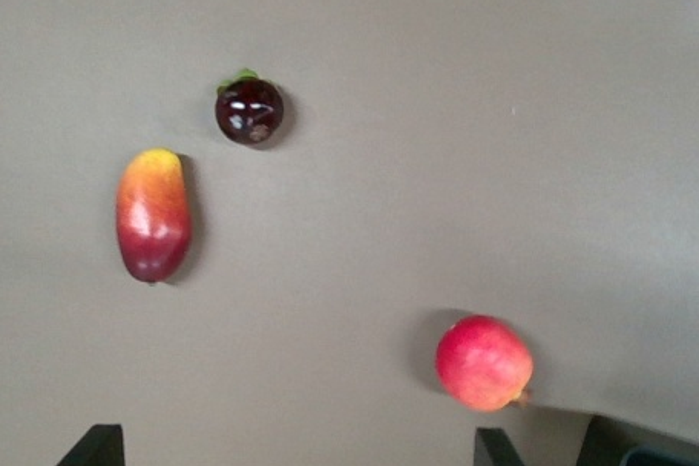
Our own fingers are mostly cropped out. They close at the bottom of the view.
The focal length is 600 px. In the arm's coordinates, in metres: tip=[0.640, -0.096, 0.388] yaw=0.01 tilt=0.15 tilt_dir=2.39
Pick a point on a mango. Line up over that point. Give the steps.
Mango: pixel (154, 215)
Where the gripper would land: (371, 304)
Offset right in the image ≈ -0.186 m
Offset up in the image ≈ 0.087 m
Image right, in the arm's axes = (cos(yaw), sin(yaw)) = (cos(0.01), sin(0.01)) = (1.000, 0.010)
Image up, in the arm's axes = (-sin(yaw), cos(yaw)) = (-0.010, 1.000)
Move = offset right × image right + offset up × image up = -0.186 × (1.000, 0.010) + 0.087 × (-0.010, 1.000) = (-0.187, 0.085) m
Goal = tip + move = (0.640, -0.096) + (-0.187, 0.085) = (0.453, -0.011) m
Distance to move = √((-0.187)² + 0.085²) = 0.205 m
Lined up to begin with (within 0.02 m)? 0.205 ≥ 0.02, so no
